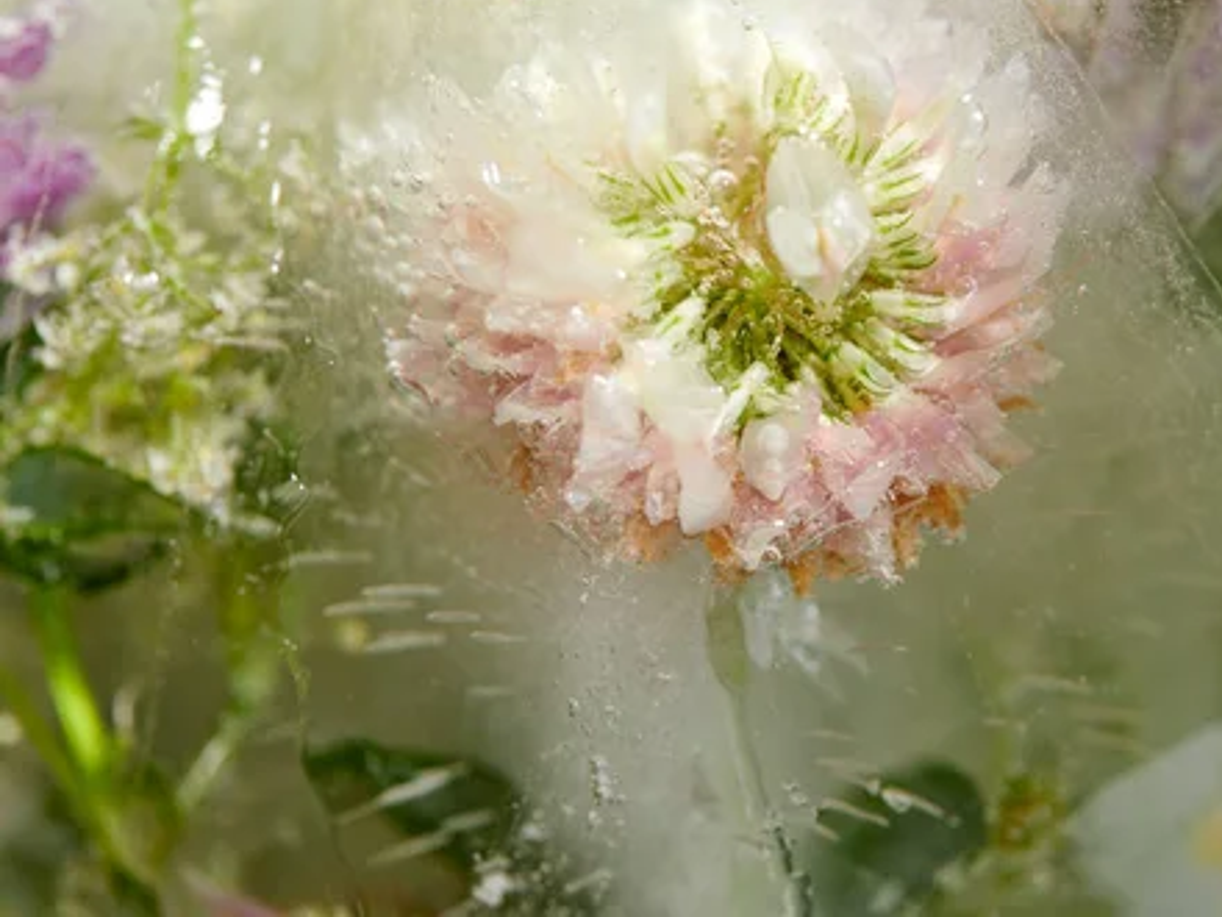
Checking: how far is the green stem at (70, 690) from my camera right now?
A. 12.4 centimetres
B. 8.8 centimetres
B
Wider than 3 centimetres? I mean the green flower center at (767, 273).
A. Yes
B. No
B
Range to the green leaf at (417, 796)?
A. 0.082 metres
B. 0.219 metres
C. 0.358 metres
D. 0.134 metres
A
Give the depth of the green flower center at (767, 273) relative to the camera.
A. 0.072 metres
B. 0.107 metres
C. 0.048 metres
A
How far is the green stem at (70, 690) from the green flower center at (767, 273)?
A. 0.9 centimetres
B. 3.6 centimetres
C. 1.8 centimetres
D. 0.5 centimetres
B
